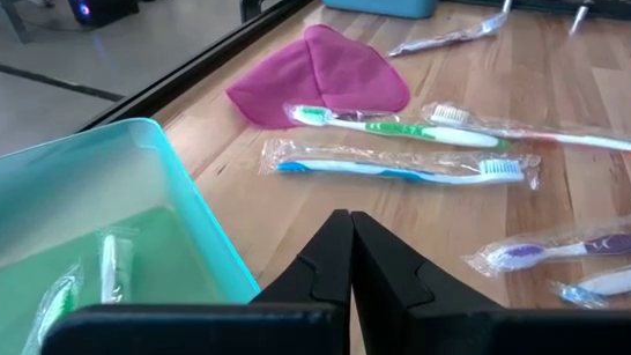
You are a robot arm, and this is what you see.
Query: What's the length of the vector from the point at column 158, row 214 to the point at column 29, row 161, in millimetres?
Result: About 82 mm.
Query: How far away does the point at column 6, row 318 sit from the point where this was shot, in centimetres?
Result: About 20.7 cm.
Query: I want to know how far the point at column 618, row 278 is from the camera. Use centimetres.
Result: About 21.1 cm.
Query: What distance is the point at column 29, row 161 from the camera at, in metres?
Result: About 0.209 m.
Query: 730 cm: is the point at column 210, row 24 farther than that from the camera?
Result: No.
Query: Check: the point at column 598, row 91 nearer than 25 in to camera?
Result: Yes.
